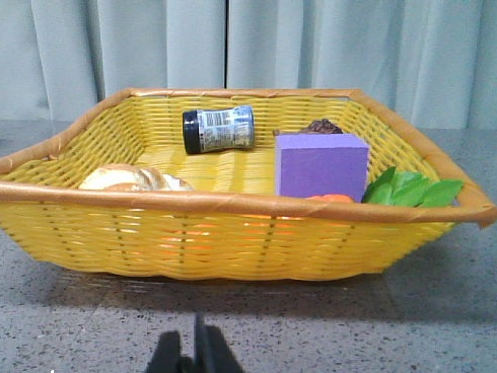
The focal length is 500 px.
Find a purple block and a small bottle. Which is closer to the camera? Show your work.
Purple block: at (314, 162), depth: about 35.0 cm
Small bottle: at (211, 131), depth: about 55.1 cm
Compare the depths: 35.0 < 55.1
Closer to the camera: purple block
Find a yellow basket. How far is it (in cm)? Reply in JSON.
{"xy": [229, 230], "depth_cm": 26.4}
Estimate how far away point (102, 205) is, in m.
0.26
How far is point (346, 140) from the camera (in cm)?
36.7
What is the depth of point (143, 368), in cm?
25.1
